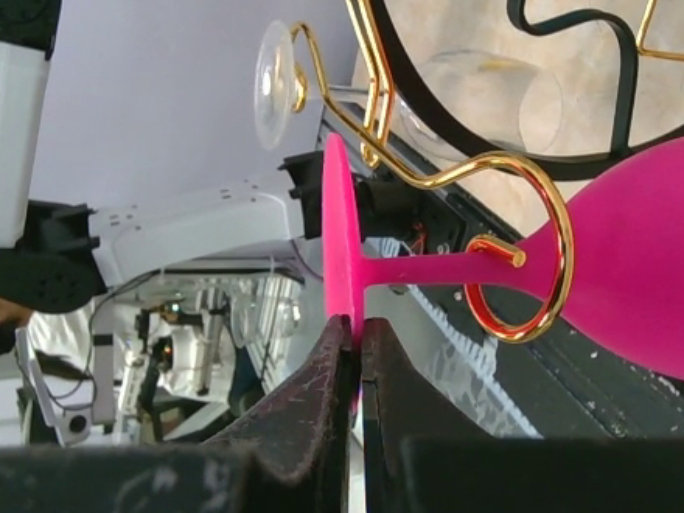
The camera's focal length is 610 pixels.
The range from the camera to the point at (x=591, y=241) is 17 centimetres.
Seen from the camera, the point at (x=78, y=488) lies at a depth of 3 centimetres.
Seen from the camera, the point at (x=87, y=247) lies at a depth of 55 centimetres.
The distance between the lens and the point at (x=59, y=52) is 76 centimetres.
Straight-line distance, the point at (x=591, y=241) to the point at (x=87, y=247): 49 centimetres.
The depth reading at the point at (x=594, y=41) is 44 centimetres.
